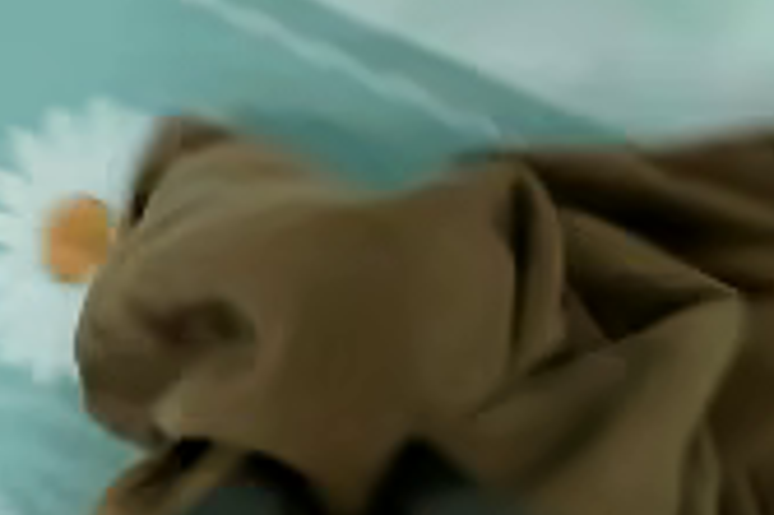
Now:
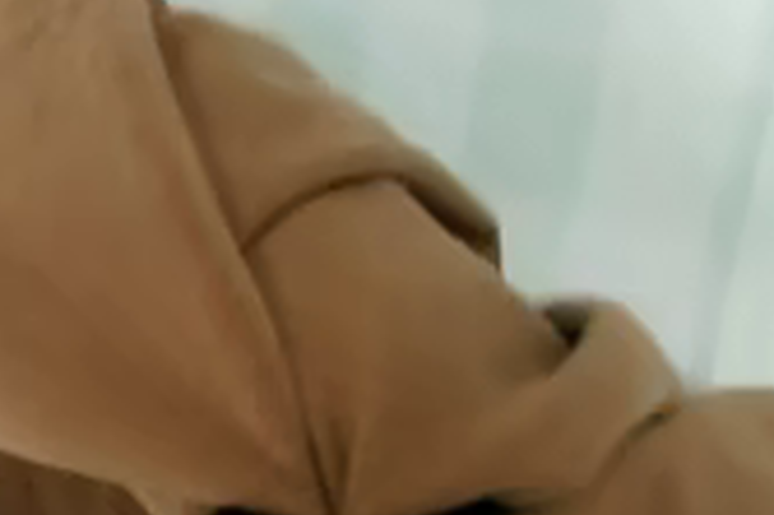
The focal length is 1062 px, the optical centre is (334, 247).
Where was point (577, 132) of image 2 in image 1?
out of view
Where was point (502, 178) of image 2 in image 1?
out of view
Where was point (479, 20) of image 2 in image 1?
out of view
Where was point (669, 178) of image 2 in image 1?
out of view
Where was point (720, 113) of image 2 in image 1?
out of view
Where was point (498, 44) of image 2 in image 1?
out of view
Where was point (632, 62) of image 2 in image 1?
out of view
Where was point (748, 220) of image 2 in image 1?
out of view
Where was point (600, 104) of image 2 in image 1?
out of view
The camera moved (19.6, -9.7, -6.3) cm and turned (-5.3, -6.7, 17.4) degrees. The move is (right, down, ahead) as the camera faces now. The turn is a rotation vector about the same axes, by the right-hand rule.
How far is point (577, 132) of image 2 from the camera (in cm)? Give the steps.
Match in image 1: out of view, so can't triangulate
Depth ≈ 32.7 cm
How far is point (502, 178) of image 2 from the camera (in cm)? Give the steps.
Match in image 1: out of view, so can't triangulate
Depth ≈ 34.0 cm
